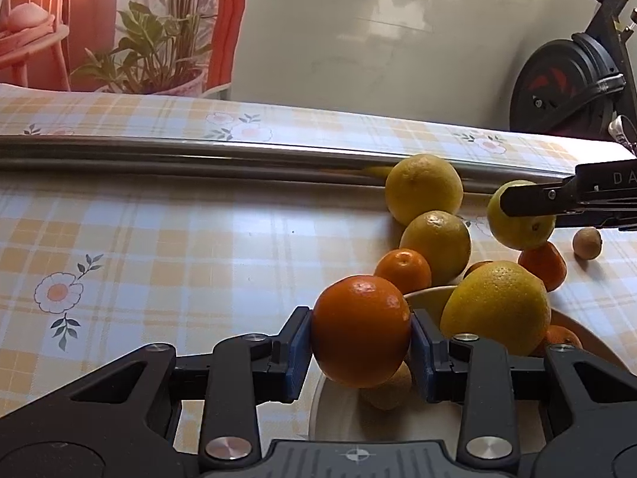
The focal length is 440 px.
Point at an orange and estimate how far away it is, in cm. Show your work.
Pixel: (361, 316)
Edges: (360, 275), (360, 388)
Span in pixels = 388 - 275 = 113 px
Physical span ≈ 3.7 cm
Distance = focal length × physical span / span in pixels = 440 × 3.7 / 113 = 14.4 cm
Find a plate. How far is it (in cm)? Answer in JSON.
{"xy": [345, 417], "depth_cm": 18.4}
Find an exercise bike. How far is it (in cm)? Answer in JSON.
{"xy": [575, 86], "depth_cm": 118.9}
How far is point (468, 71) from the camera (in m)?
1.53
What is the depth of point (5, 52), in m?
0.55
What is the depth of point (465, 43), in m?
1.46
